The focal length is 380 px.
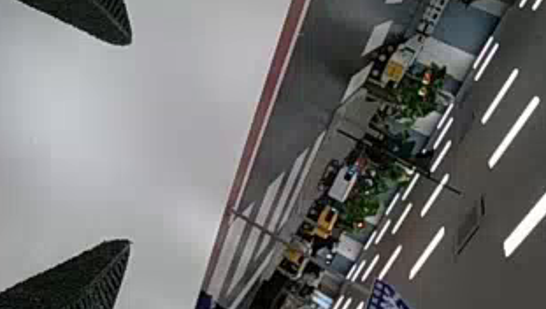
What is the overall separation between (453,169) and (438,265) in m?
2.349

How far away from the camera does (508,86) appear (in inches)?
260.15

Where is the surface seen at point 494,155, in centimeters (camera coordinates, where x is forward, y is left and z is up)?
(559.4, -332.4, -1.3)

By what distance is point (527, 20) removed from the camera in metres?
7.493

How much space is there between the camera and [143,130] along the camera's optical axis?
1.231 ft

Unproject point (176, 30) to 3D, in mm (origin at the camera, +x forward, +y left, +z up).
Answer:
(343, 87, 113)

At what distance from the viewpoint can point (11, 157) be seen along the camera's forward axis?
0.843ft

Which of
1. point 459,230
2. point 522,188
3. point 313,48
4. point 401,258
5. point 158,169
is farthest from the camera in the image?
point 401,258

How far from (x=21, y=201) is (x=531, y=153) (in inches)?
212.10

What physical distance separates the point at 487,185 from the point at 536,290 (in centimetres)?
236.4

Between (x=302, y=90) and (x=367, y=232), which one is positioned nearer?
(x=302, y=90)

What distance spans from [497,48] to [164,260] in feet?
31.201

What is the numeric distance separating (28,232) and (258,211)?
4.545 m

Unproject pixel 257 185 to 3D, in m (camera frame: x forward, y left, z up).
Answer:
(4.147, 0.168, -0.330)

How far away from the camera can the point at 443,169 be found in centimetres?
763.9

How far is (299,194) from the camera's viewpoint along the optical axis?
6.581 m

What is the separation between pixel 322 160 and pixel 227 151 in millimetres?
6543

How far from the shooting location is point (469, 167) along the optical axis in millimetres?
6362

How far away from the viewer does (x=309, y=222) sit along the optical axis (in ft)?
25.763

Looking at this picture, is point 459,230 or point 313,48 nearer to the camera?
point 313,48

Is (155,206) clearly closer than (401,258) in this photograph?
Yes

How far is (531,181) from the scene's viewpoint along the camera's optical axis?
13.699 feet

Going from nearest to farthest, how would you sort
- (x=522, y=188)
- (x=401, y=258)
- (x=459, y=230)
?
(x=522, y=188) < (x=459, y=230) < (x=401, y=258)
